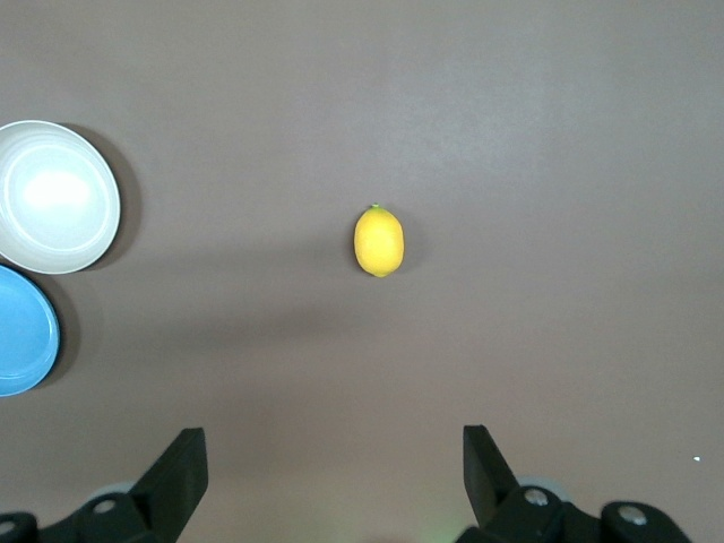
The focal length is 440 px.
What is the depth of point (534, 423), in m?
0.631
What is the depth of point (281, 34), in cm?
53.9
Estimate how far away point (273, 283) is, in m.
0.600
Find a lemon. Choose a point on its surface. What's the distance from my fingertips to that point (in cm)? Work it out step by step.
Where the fingertips would meet: at (335, 432), depth ≈ 16.4 cm
Lemon: at (378, 231), depth ≈ 52.8 cm
Forward = object depth - fingertip depth = 52.8 - 16.4 = 36.4 cm
Right of the fingertips ≈ 2.7 cm
Down from the fingertips ≈ -11.0 cm
Straight-line distance = sqrt(forward^2 + right^2 + down^2) = sqrt(36.4^2 + 2.7^2 + (-11.0)^2) = 38.1 cm
